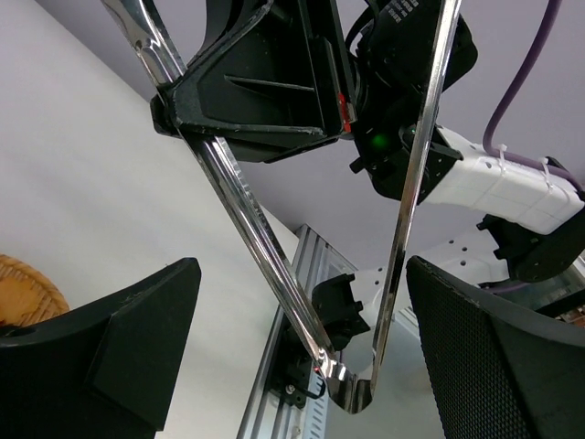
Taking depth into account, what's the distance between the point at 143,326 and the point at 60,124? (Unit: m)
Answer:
0.529m.
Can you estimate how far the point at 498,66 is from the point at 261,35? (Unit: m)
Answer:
0.600m.
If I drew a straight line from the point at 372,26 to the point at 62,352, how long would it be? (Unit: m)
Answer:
0.253m.
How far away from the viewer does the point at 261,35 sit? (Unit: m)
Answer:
0.174m.
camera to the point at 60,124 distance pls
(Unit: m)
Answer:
0.506m.
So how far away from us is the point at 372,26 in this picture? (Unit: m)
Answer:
0.241m.
